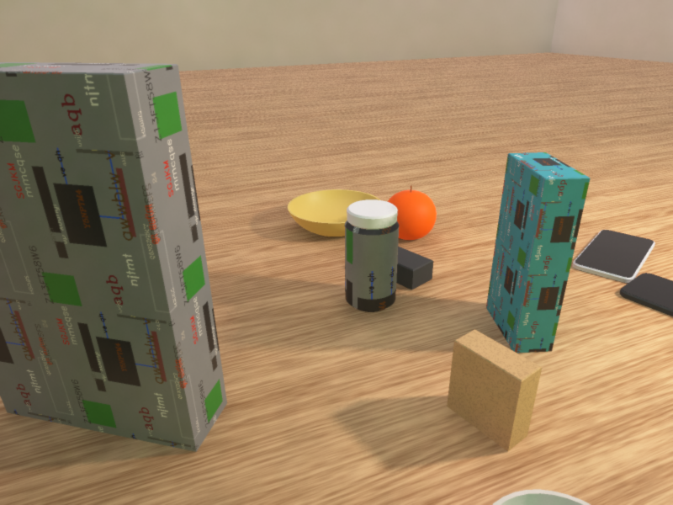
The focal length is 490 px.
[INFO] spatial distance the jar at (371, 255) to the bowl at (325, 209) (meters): 0.323
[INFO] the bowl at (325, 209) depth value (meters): 0.848
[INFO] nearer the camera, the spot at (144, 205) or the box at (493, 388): spot at (144, 205)
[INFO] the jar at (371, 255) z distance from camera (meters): 0.540
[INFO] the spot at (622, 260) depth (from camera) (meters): 0.672
